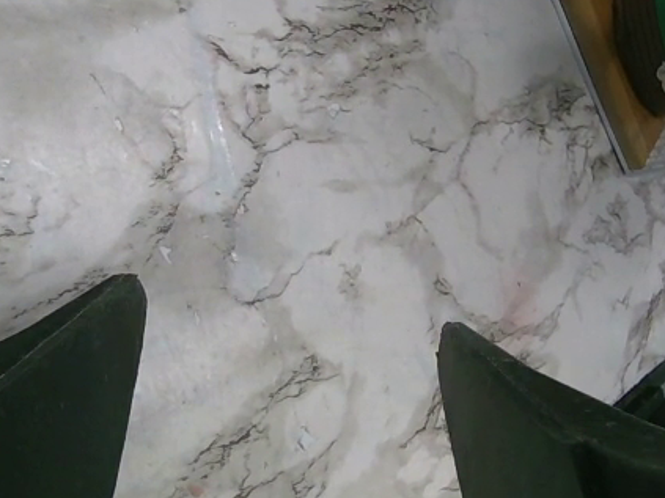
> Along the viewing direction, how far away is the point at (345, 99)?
about 27.4cm
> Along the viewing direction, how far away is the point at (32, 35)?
about 18.8cm
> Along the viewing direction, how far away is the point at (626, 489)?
about 6.5cm
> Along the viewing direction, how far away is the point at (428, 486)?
about 29.1cm
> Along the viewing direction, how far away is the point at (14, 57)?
about 18.5cm
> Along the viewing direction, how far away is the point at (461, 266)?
about 32.0cm
